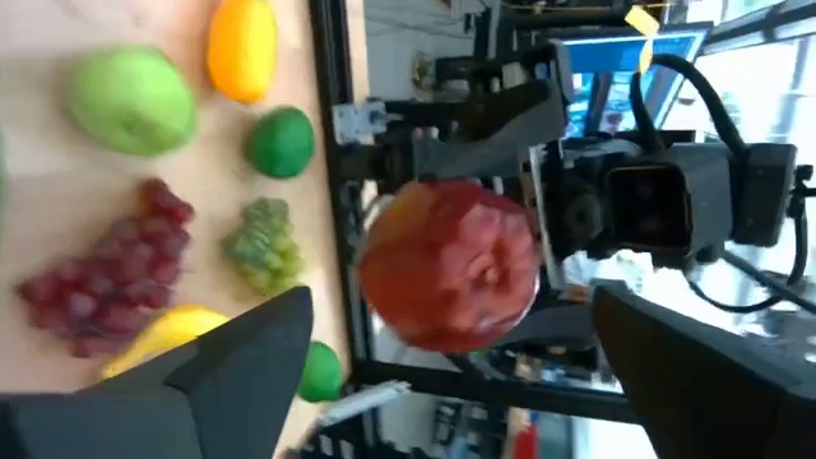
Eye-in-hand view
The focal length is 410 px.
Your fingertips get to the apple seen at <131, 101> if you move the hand 7.2 inches left, 1.8 inches up and 6.6 inches forward.
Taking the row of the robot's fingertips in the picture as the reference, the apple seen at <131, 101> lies above it.
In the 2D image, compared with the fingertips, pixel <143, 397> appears lower.
